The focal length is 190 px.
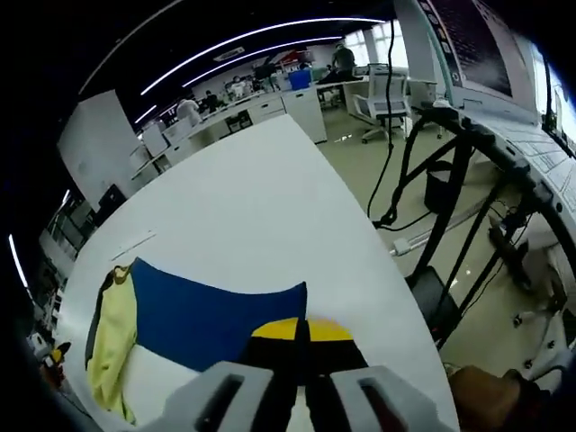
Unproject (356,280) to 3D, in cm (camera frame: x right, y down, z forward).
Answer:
(5.9, 5.3, 18.6)

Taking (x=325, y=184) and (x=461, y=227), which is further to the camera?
(x=461, y=227)

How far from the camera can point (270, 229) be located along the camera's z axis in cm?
27.5

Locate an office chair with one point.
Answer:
[382,94]

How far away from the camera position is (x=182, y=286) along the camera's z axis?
234 mm

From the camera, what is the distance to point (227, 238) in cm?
28.9

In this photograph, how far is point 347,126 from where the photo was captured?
2449 mm

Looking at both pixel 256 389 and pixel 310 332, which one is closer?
pixel 256 389

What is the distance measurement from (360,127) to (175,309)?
2839 millimetres

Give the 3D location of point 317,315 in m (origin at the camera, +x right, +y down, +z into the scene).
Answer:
(0.017, 0.085, 0.174)

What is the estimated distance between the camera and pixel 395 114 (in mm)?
1594

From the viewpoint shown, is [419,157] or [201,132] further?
[201,132]

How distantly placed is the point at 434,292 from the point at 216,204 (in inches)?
29.08

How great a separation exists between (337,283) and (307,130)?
7.151 ft

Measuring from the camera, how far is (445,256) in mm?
875

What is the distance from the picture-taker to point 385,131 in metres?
1.844

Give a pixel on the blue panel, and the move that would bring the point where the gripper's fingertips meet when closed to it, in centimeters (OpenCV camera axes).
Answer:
(207, 306), offset (-12.6, 4.1, 7.5)

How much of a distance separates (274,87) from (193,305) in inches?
223.00

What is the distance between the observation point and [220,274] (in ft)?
0.795
